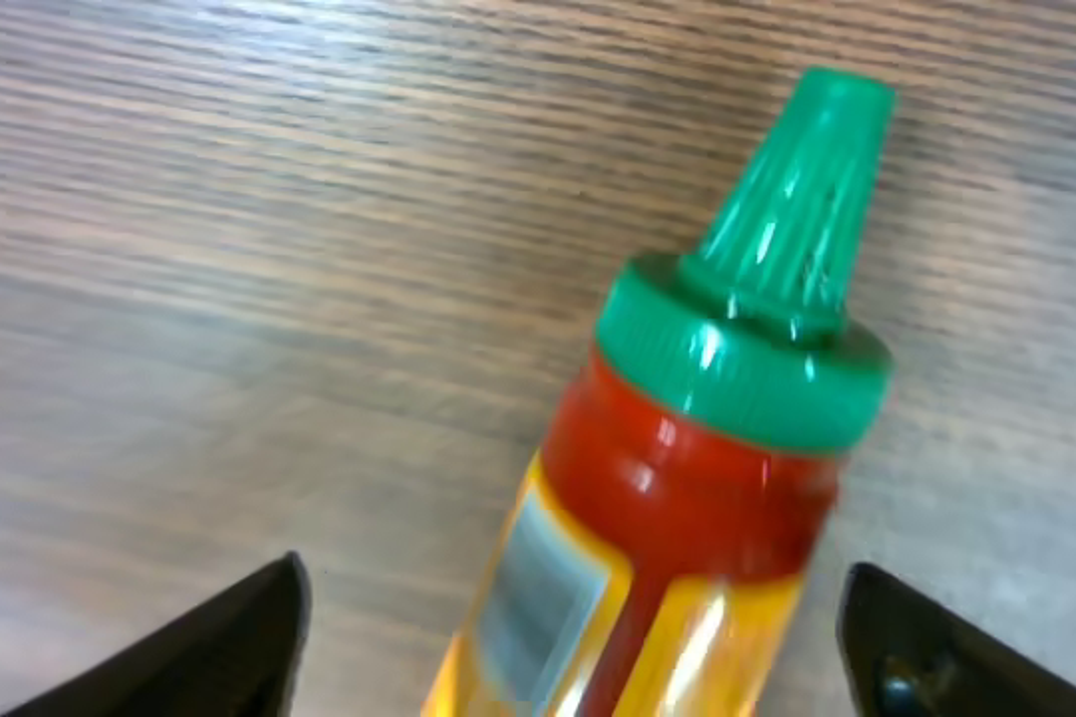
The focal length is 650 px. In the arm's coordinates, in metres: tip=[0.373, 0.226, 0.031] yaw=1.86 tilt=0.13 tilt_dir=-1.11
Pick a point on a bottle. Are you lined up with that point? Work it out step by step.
Bottle: at (634, 604)
Spot straight below the gripper: (572, 593)
Gap right in the picture ~ 0.009 m
Gap up in the picture ~ 0.003 m
Picture right, in the arm's axes = (cos(yaw), sin(yaw)) = (cos(1.86), sin(1.86)) = (-0.285, 0.958)
Picture up, in the arm's axes = (-sin(yaw), cos(yaw)) = (-0.958, -0.285)
Move = gap right * picture right + gap up * picture up = 0.009 * (-0.285, 0.958) + 0.003 * (-0.958, -0.285) = (-0.005, 0.008) m
Goal = tip + move = (0.373, 0.226) + (-0.005, 0.008) = (0.368, 0.234) m
Distance to move = sqrt((-0.005)**2 + 0.008**2) = 0.009 m
Lined up (within 0.02 m)? 0.009 < 0.02, so yes
